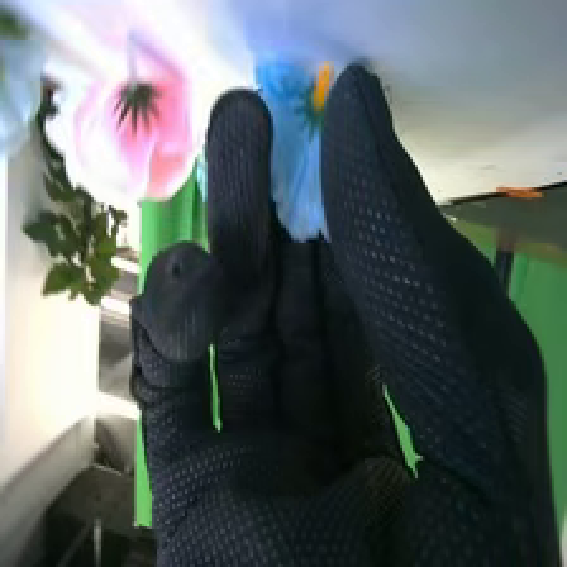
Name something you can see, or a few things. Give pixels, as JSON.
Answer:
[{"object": "pink flower", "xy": [132, 132]}, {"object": "blue flower", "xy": [297, 165]}]

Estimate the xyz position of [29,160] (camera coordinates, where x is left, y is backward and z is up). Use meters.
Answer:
(2.140, -2.361, 0.566)

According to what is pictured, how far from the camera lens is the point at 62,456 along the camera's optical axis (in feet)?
9.794

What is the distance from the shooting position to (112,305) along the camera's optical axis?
3.350 metres

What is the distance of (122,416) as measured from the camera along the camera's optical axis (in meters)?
3.301

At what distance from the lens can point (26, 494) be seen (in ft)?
8.744

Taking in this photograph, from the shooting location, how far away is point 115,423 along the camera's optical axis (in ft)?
10.836

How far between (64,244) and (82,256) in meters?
0.143

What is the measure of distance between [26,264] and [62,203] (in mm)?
401

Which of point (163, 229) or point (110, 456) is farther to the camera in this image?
point (110, 456)

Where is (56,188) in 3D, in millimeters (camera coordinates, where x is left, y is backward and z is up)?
(1989, -2458, 454)

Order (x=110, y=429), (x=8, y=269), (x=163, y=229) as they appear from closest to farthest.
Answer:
(x=163, y=229)
(x=8, y=269)
(x=110, y=429)

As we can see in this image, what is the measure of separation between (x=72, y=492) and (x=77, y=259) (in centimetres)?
146.6

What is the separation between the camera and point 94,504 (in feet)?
9.628

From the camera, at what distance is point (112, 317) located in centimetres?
336.0

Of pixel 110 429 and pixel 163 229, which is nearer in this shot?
pixel 163 229

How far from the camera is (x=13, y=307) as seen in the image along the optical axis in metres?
2.386

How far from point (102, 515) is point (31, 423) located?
0.809 m
